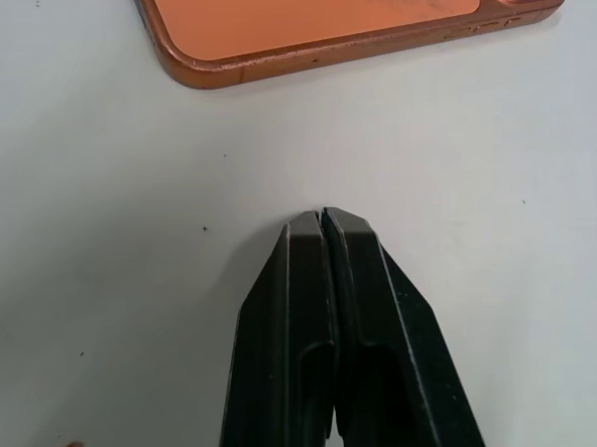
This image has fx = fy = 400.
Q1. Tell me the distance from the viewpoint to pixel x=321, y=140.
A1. 11 cm.

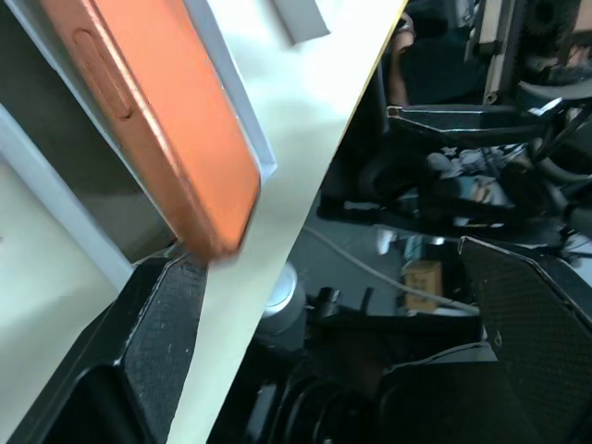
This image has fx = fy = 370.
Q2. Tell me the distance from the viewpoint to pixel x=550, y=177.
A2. 29 cm.

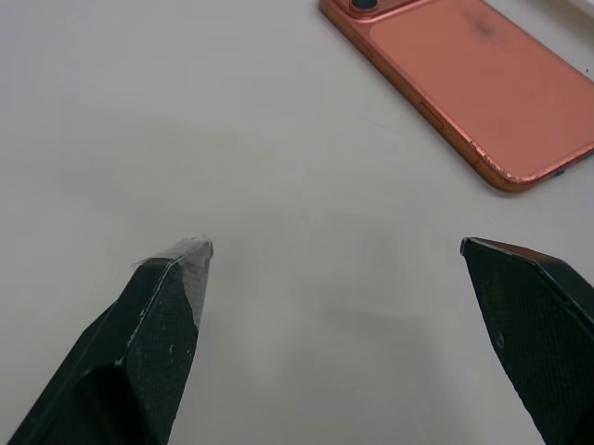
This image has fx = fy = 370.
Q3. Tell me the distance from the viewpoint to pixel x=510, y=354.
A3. 8 cm.

